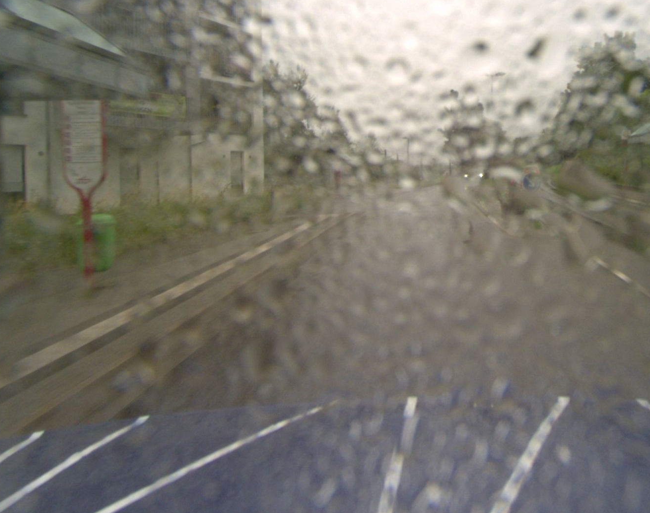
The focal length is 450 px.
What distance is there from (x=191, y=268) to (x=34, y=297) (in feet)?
6.77

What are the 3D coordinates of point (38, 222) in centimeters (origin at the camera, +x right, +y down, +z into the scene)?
(-487, -71, 903)

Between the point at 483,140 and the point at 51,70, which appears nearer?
the point at 51,70

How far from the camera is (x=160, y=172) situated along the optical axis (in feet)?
69.6

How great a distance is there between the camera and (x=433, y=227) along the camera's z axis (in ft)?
40.3

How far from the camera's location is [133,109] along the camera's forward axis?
15.1 feet

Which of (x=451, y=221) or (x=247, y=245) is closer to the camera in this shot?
(x=247, y=245)

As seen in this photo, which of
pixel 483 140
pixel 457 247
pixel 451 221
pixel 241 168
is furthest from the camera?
pixel 483 140

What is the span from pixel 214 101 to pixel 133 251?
61.2 ft

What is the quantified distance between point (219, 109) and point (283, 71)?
1686 cm

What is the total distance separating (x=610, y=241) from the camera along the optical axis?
8651 mm

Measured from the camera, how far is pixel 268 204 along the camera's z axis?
16962mm

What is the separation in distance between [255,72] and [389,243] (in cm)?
1782

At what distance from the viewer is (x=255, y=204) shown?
1615cm

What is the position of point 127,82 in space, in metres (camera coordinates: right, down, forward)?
(-1.84, -1.67, 4.50)

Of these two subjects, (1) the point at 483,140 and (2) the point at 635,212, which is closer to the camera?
(2) the point at 635,212

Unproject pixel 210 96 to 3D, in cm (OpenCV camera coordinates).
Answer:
(-646, -937, 2664)

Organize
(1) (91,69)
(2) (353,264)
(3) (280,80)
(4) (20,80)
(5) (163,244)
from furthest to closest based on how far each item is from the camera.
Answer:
(3) (280,80) → (5) (163,244) → (2) (353,264) → (1) (91,69) → (4) (20,80)

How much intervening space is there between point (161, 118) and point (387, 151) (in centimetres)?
4996

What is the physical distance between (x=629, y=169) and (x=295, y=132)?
24.6 metres

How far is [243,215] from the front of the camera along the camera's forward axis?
15.2 metres

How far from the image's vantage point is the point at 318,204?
22.5 meters

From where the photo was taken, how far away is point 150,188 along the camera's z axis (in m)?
20.9
